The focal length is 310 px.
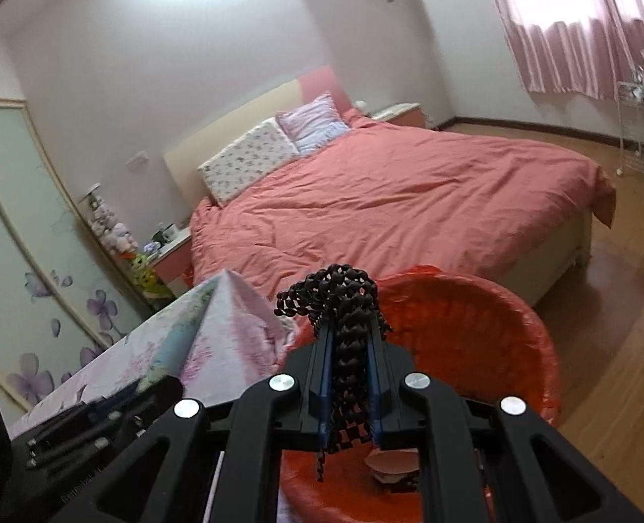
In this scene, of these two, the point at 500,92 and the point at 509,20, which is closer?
the point at 509,20

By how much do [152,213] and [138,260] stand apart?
0.38m

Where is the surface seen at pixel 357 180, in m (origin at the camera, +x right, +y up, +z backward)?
(0.154, 0.361, -1.341)

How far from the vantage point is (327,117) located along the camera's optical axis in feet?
6.99

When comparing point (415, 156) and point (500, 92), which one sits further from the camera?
point (500, 92)

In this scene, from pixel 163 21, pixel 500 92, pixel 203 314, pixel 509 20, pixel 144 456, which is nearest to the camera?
pixel 144 456

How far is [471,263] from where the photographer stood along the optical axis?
64.7cm

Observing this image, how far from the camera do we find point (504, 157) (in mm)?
900

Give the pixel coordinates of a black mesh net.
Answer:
[346,320]

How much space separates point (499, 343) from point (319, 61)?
2.51 m

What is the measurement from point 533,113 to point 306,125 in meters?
1.81

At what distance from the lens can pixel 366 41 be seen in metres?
2.15

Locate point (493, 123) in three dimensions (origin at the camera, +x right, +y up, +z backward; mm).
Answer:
(1530, 1242, -2286)

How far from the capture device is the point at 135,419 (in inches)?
4.46

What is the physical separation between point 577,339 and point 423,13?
290.7 centimetres

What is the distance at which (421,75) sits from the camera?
2.42 metres

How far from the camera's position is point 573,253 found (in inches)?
33.80

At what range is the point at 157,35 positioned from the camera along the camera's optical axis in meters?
1.64
